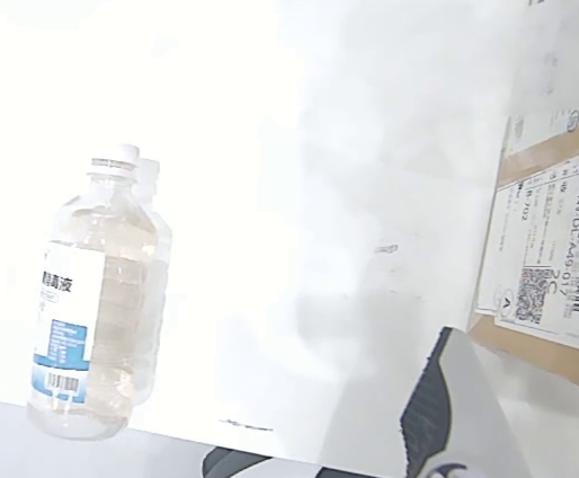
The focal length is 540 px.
- Give me the depth of pixel x=95, y=212. Answer in inches.
- About 12.0 in.
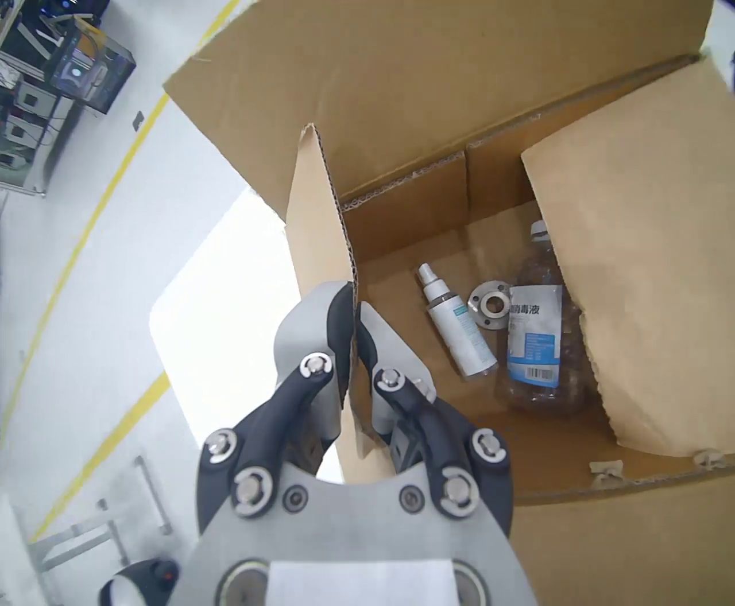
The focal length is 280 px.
- Give me the depth of the small white spray bottle located at x=457, y=323. Answer in inches.
- About 11.7 in.
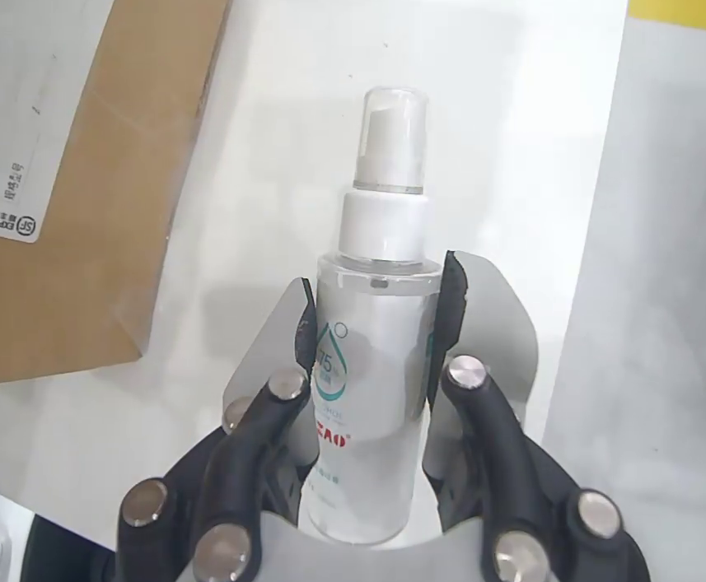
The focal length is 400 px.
- Give me the depth of pixel x=223, y=347. Answer in inches.
- About 8.2 in.
